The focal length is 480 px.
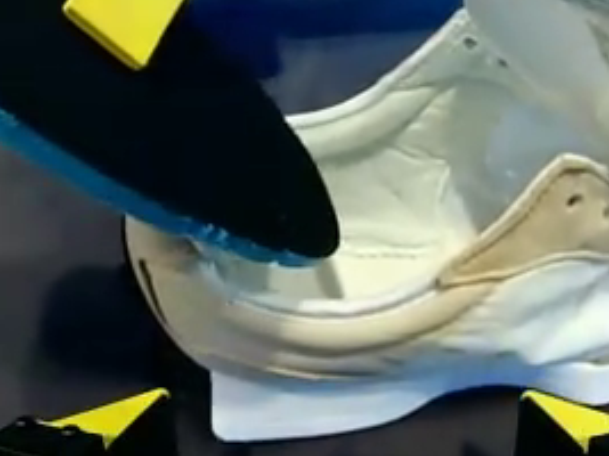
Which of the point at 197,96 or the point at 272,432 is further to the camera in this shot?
the point at 272,432

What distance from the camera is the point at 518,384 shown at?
168mm

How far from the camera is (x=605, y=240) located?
0.363ft

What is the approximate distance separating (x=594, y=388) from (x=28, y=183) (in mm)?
348

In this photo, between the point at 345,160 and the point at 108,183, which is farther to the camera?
the point at 345,160

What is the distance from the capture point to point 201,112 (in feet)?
0.319

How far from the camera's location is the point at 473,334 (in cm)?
12.2

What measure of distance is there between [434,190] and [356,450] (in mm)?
106

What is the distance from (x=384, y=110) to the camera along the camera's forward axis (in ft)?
0.539

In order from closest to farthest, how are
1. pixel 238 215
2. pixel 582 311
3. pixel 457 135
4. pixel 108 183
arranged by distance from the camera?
pixel 108 183
pixel 238 215
pixel 582 311
pixel 457 135

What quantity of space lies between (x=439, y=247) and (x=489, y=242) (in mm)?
80

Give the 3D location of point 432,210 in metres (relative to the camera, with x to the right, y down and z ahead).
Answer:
(0.051, -0.007, 0.187)

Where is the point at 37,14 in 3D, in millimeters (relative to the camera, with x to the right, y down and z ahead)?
(-46, -35, 67)

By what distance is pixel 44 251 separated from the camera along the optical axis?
0.837ft

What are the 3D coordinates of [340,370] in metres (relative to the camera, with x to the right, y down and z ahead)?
(0.010, 0.040, 0.130)

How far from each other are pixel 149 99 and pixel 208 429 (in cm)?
14.5

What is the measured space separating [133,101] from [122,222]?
0.652 feet

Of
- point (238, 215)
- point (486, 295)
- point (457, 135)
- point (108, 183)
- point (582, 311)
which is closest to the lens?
point (108, 183)

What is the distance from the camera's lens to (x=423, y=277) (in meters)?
0.114

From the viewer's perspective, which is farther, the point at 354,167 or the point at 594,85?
the point at 354,167

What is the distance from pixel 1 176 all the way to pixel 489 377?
340 mm

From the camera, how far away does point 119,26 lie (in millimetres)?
83

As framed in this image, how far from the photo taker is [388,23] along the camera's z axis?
14.89 inches
